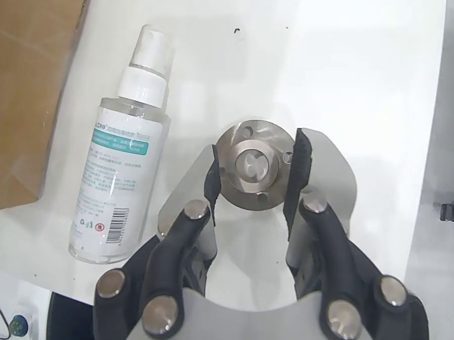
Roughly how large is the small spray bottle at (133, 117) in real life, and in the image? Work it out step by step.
Actual span ≈ 14.0 cm
Edge pixels: (97, 262), (155, 30)
Span in pixels = √((155 - 97)² + (262 - 30)²) = 239 px
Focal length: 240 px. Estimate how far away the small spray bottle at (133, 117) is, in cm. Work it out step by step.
Distance = focal length · actual span / span in pixels = 240 · 14.0 / 239 = 14.1 cm
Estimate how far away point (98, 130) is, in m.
0.134
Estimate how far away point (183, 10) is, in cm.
16.3
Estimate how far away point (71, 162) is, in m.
0.176
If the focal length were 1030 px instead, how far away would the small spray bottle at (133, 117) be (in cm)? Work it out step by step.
Distance = focal length · actual span / span in pixels = 1030 · 14.0 / 239 = 60.3 cm
